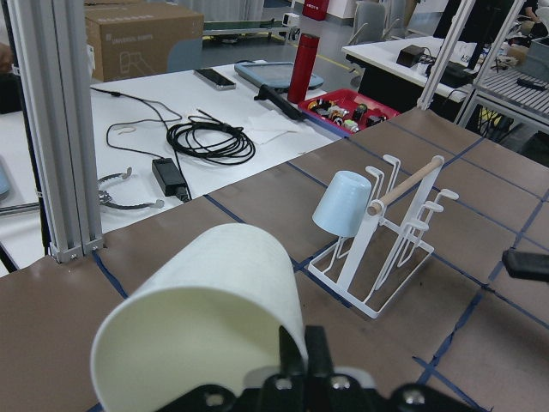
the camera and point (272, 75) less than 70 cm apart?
Nope
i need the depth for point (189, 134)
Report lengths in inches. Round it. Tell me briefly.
In camera coordinates, point (189, 134) has a depth of 42 in.
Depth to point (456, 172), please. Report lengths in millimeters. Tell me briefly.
Point (456, 172) is at a depth of 1043 mm.
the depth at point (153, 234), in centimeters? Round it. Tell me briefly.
The range from the camera to point (153, 234) is 64 cm.
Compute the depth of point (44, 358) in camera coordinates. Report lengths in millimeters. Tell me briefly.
From where the picture was taken, point (44, 358) is about 453 mm away.
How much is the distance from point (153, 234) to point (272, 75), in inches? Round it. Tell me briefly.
Going straight from point (153, 234) to point (272, 75) covers 40 in.
